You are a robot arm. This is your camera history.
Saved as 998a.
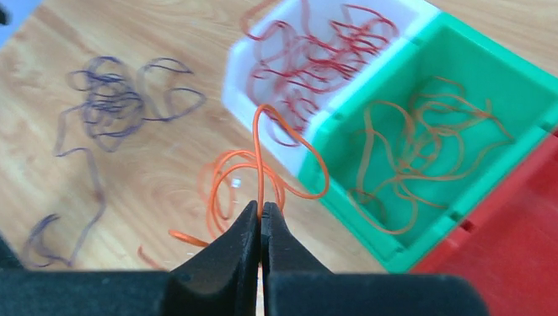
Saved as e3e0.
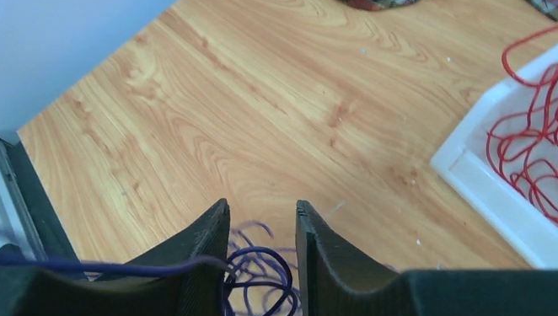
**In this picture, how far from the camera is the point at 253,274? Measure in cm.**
About 30.0 cm

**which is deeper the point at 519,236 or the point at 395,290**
The point at 519,236

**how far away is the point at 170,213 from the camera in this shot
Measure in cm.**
About 35.3 cm

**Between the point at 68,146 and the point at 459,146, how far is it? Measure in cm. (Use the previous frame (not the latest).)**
About 45.4 cm

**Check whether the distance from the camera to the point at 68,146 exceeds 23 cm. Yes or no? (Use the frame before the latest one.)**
Yes

